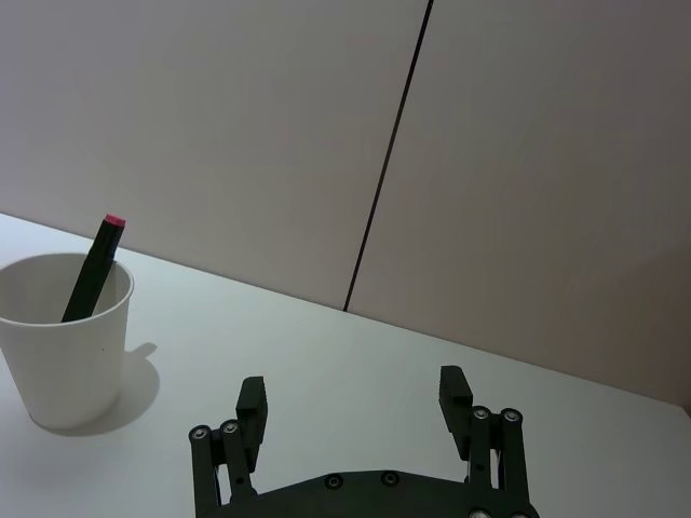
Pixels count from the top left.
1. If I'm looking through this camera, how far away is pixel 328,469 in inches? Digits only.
13.8
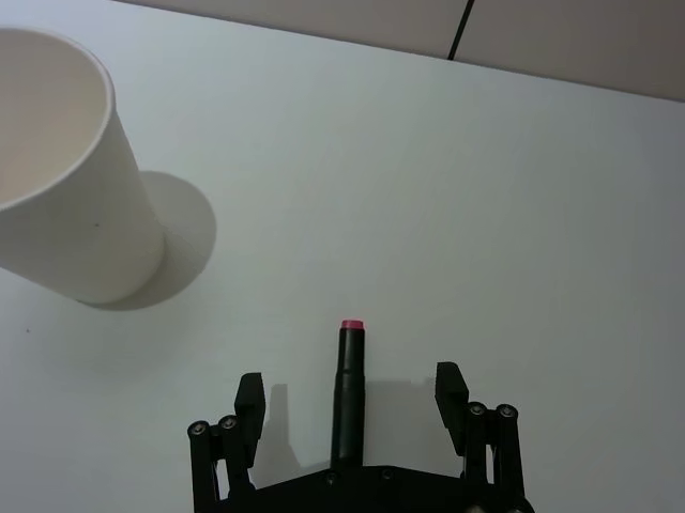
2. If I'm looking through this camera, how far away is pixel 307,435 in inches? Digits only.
9.2
